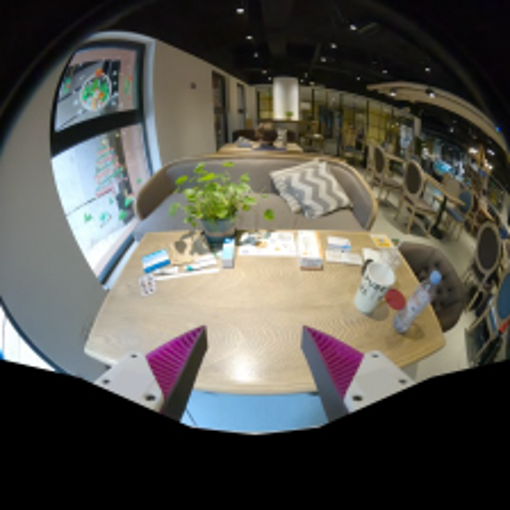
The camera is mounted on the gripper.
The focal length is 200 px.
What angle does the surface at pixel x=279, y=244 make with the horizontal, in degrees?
1
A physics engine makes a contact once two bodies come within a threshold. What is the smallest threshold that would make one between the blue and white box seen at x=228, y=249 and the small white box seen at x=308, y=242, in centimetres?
22.0
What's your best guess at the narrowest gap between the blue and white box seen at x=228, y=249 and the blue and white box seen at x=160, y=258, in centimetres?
19.3
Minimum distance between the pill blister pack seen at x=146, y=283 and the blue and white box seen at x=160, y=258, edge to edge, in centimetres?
0.9
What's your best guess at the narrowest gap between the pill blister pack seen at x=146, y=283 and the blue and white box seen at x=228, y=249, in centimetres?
23.6
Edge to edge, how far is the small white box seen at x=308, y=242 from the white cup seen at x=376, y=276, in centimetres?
14.3
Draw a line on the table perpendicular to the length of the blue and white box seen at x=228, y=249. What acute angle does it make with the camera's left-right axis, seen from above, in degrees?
1
